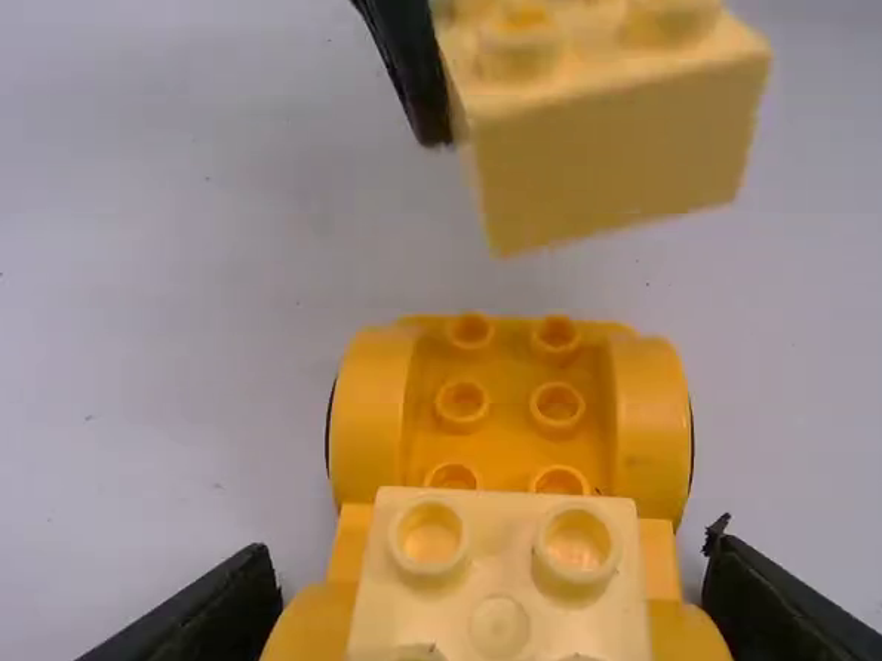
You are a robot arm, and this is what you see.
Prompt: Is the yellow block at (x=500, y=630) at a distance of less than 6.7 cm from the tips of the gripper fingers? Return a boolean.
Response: True

